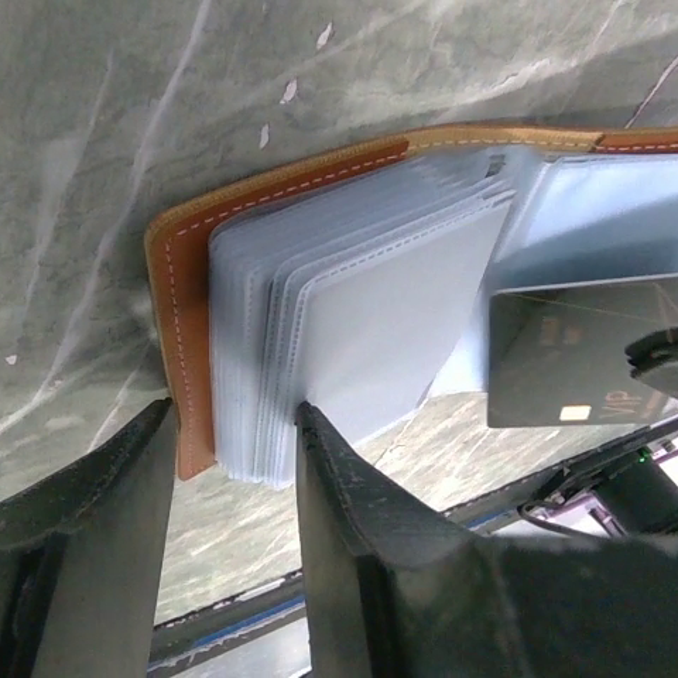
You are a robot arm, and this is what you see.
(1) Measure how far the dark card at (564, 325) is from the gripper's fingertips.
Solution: ~94mm
